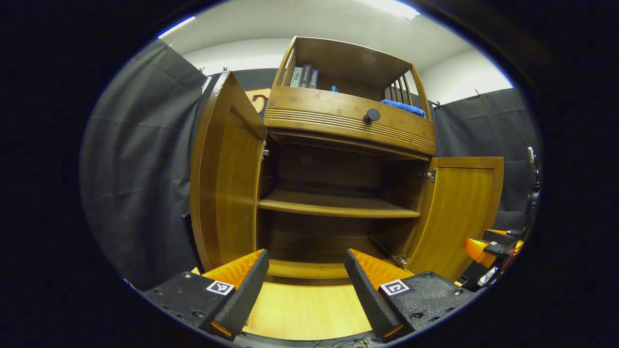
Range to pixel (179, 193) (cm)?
Somewhere near 70.1 cm.

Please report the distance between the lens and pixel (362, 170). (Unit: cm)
74.8 cm, roughly.

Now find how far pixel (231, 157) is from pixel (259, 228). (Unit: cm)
~32.5 cm

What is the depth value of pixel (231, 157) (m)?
The depth is 0.186 m.

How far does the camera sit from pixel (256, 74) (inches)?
34.5 in from the camera.

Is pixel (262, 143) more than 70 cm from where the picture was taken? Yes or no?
no

